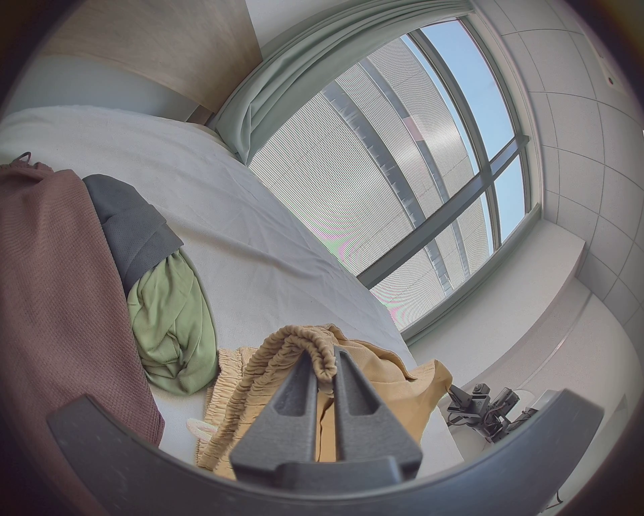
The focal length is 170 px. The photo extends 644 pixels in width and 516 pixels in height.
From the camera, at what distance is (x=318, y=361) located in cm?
6.8

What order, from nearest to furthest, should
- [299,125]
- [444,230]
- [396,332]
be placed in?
[299,125] < [396,332] < [444,230]

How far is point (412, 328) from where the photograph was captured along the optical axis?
6.009 ft

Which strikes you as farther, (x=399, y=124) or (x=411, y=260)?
(x=411, y=260)

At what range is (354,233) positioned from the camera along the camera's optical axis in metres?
1.332

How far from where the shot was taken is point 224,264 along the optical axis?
0.908ft

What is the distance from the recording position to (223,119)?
2.155ft

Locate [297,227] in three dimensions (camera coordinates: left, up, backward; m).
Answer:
(0.127, 0.158, -0.885)

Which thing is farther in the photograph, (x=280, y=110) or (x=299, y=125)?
(x=299, y=125)

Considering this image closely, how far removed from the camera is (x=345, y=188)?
1.140m

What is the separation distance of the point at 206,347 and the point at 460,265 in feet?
7.285

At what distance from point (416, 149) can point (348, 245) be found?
91.2 cm

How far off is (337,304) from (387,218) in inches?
38.88

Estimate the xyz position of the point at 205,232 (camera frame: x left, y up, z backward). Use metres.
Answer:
(0.203, 0.045, -0.267)

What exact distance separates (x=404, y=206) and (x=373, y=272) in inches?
24.09

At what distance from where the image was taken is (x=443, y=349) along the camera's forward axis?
1.578 metres

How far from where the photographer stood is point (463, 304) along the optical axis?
1.678 meters

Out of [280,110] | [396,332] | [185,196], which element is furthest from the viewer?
[396,332]

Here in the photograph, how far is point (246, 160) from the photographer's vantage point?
842 millimetres

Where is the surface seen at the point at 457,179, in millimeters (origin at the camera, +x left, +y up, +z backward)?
(-1213, 702, -1233)

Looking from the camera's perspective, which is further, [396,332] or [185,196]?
[396,332]

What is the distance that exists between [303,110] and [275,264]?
3.168ft

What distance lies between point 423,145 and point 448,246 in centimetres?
96.1
